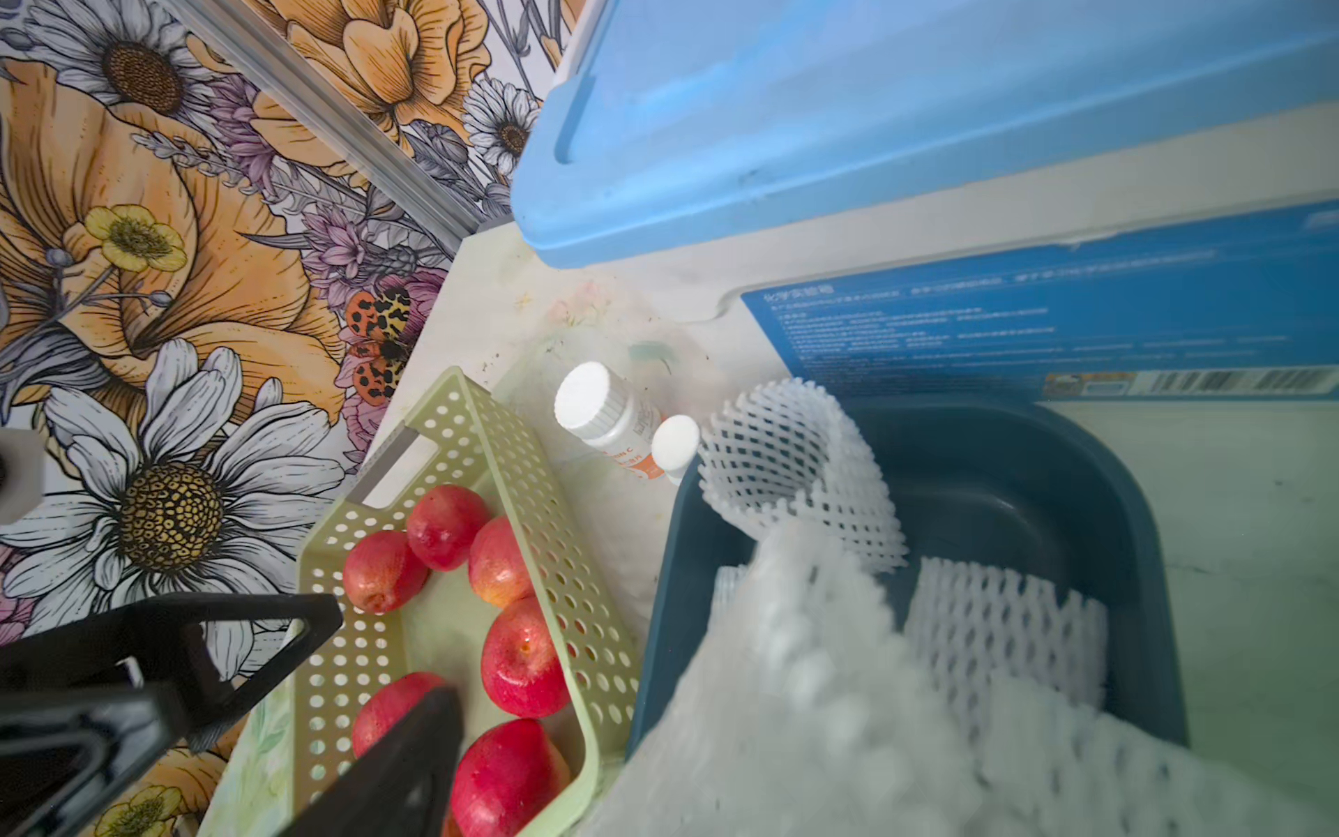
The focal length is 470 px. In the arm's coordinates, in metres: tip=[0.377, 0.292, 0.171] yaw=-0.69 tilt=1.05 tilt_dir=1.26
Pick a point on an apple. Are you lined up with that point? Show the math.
Apple: at (523, 667)
Going straight down, the gripper lands at: (845, 703)
Error right in the picture ≈ -0.153 m
Error up in the picture ≈ 0.014 m
Picture right, in the arm's axes = (cos(yaw), sin(yaw)) = (cos(-0.69), sin(-0.69)) = (0.771, -0.637)
Picture up, in the arm's axes = (-sin(yaw), cos(yaw)) = (0.637, 0.771)
Move = error right × picture right + error up × picture up = -0.153 × (0.771, -0.637) + 0.014 × (0.637, 0.771) = (-0.109, 0.108) m
Target = tip + move = (0.377, 0.292) + (-0.109, 0.108) = (0.268, 0.400) m
Length of the move = √((-0.109)² + 0.108²) = 0.153 m
Lined up (within 0.02 m)? 0.153 ≥ 0.02, so no
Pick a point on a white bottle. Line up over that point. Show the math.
White bottle: at (602, 411)
Going straight down, the gripper lands at: (845, 703)
Error right in the picture ≈ -0.092 m
Error up in the picture ≈ 0.133 m
Picture right, in the arm's axes = (cos(yaw), sin(yaw)) = (cos(-0.69), sin(-0.69)) = (0.771, -0.637)
Picture up, in the arm's axes = (-sin(yaw), cos(yaw)) = (0.637, 0.771)
Move = error right × picture right + error up × picture up = -0.092 × (0.771, -0.637) + 0.133 × (0.637, 0.771) = (0.014, 0.161) m
Target = tip + move = (0.377, 0.292) + (0.014, 0.161) = (0.391, 0.453) m
Length of the move = √(0.014² + 0.161²) = 0.162 m
Lined up to begin with (within 0.02 m)? 0.162 ≥ 0.02, so no
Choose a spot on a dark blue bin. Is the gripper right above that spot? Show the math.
Dark blue bin: at (1011, 492)
Going straight down, the gripper lands at: (845, 703)
Error right in the picture ≈ 0.082 m
Error up in the picture ≈ 0.075 m
Picture right, in the arm's axes = (cos(yaw), sin(yaw)) = (cos(-0.69), sin(-0.69)) = (0.771, -0.637)
Picture up, in the arm's axes = (-sin(yaw), cos(yaw)) = (0.637, 0.771)
Move = error right × picture right + error up × picture up = 0.082 × (0.771, -0.637) + 0.075 × (0.637, 0.771) = (0.111, 0.006) m
Target = tip + move = (0.377, 0.292) + (0.111, 0.006) = (0.488, 0.298) m
Length of the move = √(0.111² + 0.006²) = 0.111 m
Lined up (within 0.02 m)? 0.111 ≥ 0.02, so no
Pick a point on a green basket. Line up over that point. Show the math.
Green basket: at (476, 420)
Going straight down, the gripper lands at: (845, 703)
Error right in the picture ≈ -0.196 m
Error up in the picture ≈ 0.154 m
Picture right, in the arm's axes = (cos(yaw), sin(yaw)) = (cos(-0.69), sin(-0.69)) = (0.771, -0.637)
Picture up, in the arm's axes = (-sin(yaw), cos(yaw)) = (0.637, 0.771)
Move = error right × picture right + error up × picture up = -0.196 × (0.771, -0.637) + 0.154 × (0.637, 0.771) = (-0.053, 0.244) m
Target = tip + move = (0.377, 0.292) + (-0.053, 0.244) = (0.324, 0.536) m
Length of the move = √((-0.053)² + 0.244²) = 0.250 m
Lined up to begin with (within 0.02 m)? 0.250 ≥ 0.02, so no
